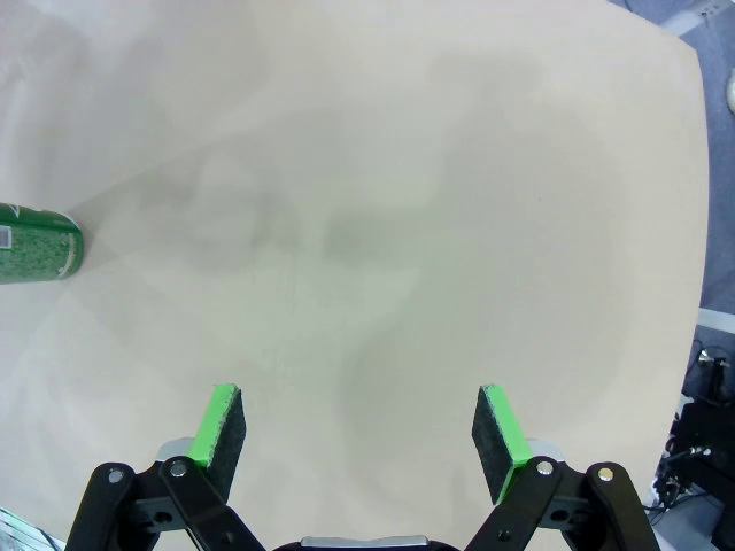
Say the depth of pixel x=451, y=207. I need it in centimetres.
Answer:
Somewhere near 27.9 cm.
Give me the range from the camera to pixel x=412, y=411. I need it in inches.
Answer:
It's roughly 11.4 in from the lens.
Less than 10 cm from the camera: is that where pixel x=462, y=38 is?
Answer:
no
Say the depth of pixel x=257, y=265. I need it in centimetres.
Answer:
Approximately 27.7 cm.
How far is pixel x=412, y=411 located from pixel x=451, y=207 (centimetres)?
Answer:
My estimate is 14.8 cm.
